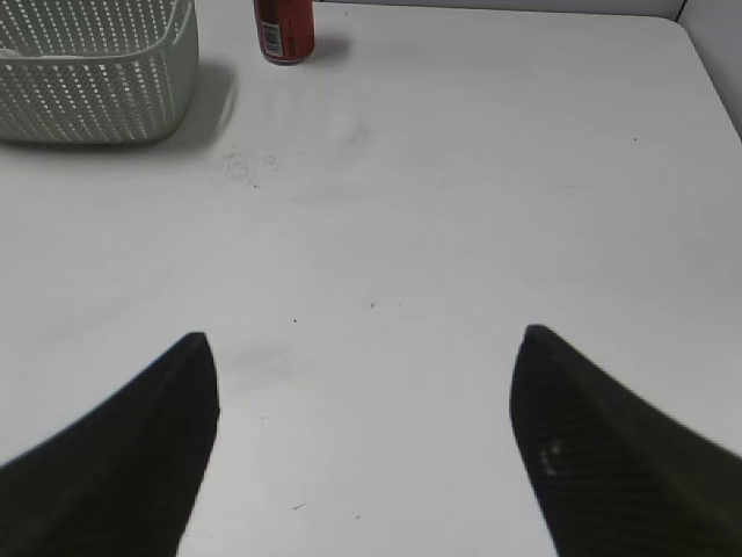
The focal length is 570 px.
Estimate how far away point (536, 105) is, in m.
0.531
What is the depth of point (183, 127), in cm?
50.5
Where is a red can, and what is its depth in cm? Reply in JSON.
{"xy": [285, 29], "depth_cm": 53.1}
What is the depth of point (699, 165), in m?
0.478
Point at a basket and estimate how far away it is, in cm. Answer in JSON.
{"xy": [104, 80], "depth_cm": 41.1}
